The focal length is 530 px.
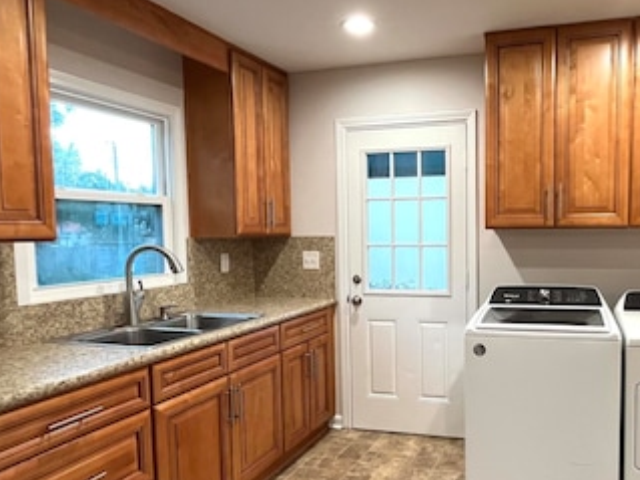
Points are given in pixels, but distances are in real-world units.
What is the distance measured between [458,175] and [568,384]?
5.04ft

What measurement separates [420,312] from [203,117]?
173cm

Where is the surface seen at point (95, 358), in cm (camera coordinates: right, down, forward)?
(-76, 43, 208)

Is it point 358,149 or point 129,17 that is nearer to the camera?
point 129,17

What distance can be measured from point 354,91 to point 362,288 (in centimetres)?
128

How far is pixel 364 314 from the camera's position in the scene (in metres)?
3.54

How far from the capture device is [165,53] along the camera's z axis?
10.7 feet

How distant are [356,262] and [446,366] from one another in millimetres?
905

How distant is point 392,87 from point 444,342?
1.66 metres

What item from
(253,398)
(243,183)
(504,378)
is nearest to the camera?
(504,378)

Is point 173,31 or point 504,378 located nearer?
point 504,378

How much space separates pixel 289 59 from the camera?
3.44 meters

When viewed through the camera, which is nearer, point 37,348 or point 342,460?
point 37,348

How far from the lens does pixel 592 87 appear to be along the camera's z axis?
256 centimetres

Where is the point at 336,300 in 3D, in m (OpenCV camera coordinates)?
(0.14, 0.41, 3.61)

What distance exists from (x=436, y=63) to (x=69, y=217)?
7.10 feet

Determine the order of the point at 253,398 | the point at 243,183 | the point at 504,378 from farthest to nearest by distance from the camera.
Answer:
the point at 243,183 → the point at 253,398 → the point at 504,378

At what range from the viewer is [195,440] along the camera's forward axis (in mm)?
2345

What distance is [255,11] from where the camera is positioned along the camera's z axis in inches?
107

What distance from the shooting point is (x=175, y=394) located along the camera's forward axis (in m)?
2.25

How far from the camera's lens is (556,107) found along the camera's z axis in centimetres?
264

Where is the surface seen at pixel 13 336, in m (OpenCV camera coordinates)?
(-1.18, 0.40, 2.42)

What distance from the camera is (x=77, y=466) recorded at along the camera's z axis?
1.86 metres
